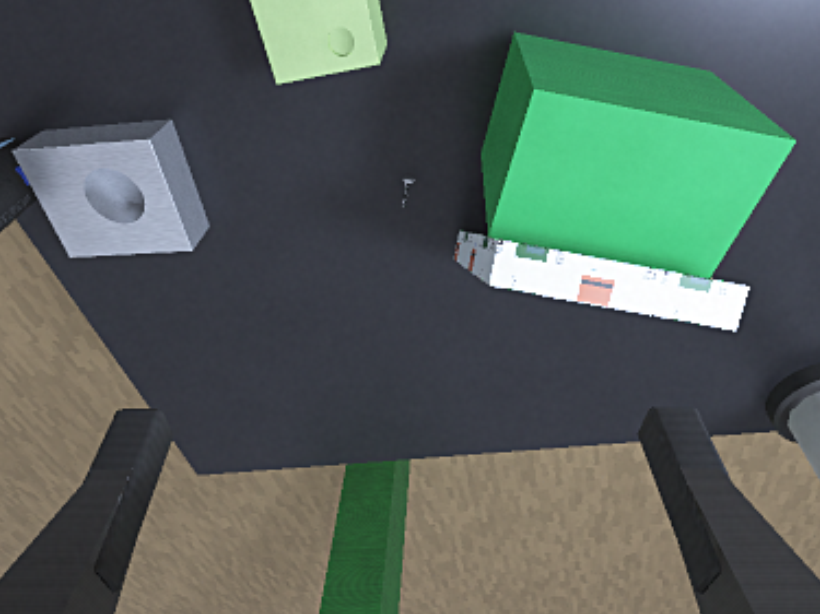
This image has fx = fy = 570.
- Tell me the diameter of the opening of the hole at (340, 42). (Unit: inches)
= 0.6
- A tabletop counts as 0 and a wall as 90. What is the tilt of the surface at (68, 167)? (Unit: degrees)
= 0
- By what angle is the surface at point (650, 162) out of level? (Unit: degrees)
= 0
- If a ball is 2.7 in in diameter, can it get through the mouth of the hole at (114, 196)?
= no
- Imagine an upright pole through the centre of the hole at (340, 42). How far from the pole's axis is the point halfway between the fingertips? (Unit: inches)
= 2.1
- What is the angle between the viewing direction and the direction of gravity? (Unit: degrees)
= 37
